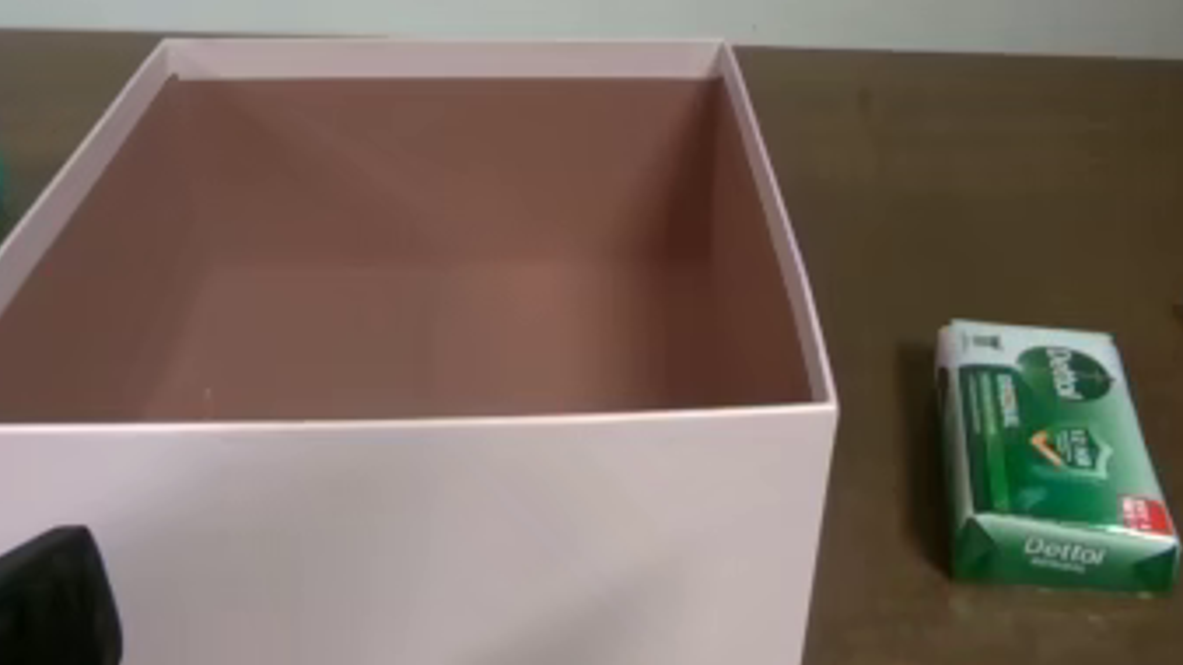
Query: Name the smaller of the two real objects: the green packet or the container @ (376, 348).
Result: The green packet.
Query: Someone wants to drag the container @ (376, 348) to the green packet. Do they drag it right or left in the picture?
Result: Right.
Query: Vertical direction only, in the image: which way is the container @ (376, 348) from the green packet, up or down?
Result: Up.
